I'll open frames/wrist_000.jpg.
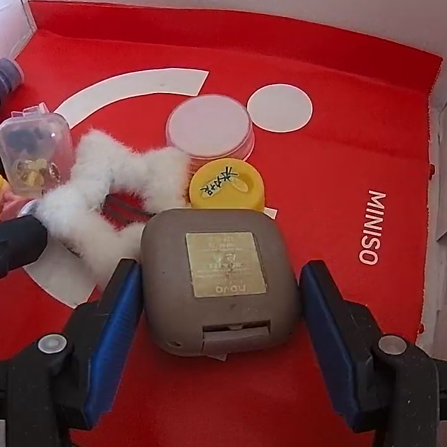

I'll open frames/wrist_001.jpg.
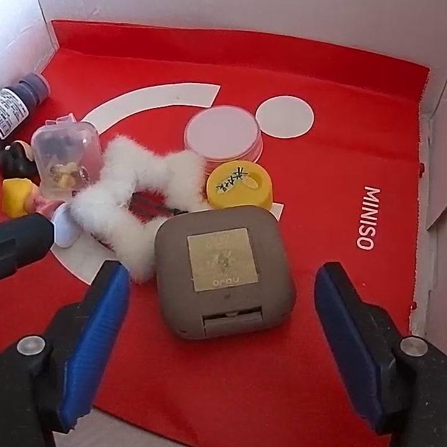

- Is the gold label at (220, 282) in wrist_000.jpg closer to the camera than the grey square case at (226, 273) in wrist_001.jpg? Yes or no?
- Yes
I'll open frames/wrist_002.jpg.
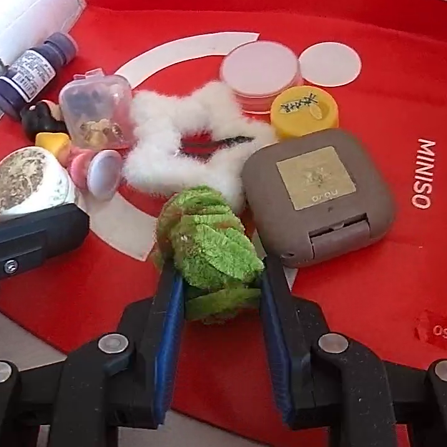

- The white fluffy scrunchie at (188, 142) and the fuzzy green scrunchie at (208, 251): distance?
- 6.6 centimetres
